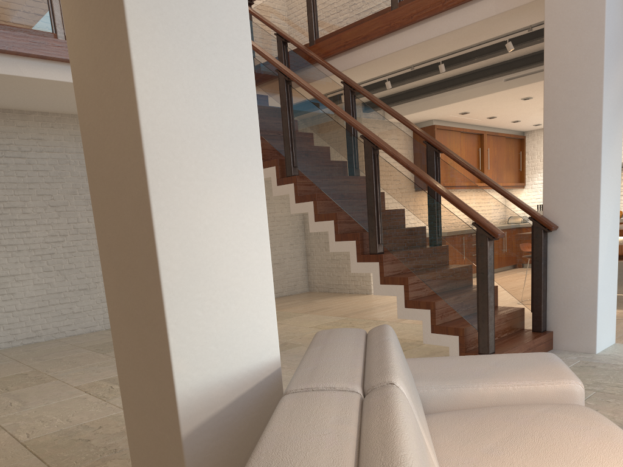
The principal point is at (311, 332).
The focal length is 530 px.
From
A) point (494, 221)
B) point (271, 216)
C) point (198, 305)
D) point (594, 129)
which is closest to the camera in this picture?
point (198, 305)

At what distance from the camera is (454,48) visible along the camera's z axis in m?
5.43

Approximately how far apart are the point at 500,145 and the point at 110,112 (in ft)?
33.9

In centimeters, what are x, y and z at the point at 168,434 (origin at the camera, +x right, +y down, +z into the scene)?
(-49, 35, 181)

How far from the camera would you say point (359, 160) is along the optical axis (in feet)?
14.8

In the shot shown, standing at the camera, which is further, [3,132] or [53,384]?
[3,132]

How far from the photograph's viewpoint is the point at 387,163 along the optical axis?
430 centimetres

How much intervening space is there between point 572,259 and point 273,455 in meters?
4.00

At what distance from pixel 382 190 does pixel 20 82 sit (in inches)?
155

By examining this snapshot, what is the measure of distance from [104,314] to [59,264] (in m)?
0.90

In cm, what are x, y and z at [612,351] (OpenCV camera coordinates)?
(247, 16, 435)

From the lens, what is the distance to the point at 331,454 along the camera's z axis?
1.07m

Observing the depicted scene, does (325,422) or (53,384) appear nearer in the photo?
(325,422)

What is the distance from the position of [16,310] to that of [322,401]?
6465 millimetres

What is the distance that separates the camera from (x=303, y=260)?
9870 millimetres

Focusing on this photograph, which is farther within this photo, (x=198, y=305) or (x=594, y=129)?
(x=594, y=129)

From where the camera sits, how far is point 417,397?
1.97 metres

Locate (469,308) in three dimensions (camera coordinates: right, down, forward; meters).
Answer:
(1.20, -0.18, 4.01)

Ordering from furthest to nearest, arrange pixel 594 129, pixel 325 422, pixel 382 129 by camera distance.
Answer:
pixel 382 129 > pixel 594 129 > pixel 325 422

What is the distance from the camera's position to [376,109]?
8.20 m

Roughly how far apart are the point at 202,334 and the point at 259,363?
269 mm

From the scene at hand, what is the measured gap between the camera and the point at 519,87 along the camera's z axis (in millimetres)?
7143

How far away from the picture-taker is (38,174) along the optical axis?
21.9ft
